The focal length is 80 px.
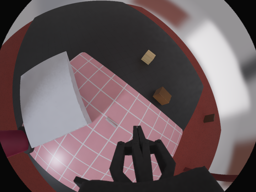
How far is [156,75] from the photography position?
13.06 inches

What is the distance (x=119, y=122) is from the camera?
0.229 meters

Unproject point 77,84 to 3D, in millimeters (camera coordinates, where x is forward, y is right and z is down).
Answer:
(218, -148, -35)

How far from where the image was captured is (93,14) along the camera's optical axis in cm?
34.9

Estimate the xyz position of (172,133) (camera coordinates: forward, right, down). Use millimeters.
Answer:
(280, 175, 147)

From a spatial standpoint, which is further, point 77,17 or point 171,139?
point 77,17

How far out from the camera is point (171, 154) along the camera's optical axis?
25.2 cm

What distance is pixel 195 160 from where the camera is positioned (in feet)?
3.908

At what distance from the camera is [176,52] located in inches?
19.56

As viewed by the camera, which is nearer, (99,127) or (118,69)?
(99,127)

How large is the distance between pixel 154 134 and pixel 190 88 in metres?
0.380

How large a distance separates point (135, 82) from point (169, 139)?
25.2cm

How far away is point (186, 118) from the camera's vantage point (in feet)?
1.092

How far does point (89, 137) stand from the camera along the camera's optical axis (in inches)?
7.45

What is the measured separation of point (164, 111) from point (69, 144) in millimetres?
329

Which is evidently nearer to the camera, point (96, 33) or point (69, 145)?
point (69, 145)

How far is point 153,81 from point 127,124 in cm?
18.6
